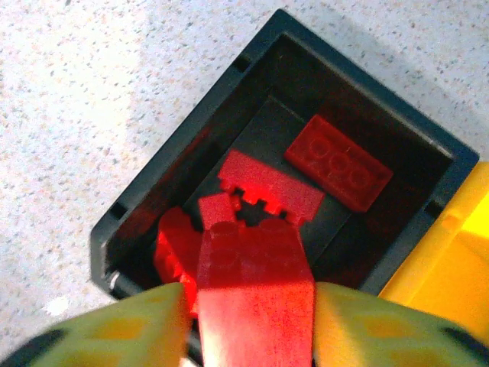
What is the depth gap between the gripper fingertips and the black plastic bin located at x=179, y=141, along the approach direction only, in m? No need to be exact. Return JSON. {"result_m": 0.07}
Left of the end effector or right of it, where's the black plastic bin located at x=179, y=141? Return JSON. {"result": "left"}
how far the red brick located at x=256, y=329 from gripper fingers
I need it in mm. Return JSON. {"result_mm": 14}
